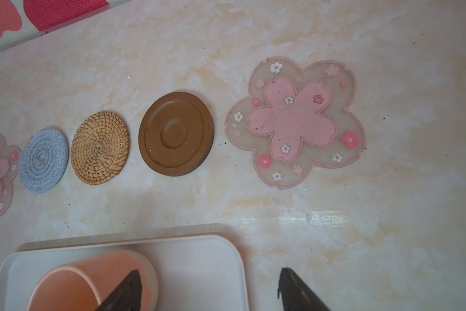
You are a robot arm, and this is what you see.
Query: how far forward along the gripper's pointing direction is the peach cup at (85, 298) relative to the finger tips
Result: 7.2 cm
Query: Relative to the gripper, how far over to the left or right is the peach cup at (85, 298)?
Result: 13.7 cm to the left
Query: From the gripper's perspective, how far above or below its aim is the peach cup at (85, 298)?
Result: 12.6 cm down
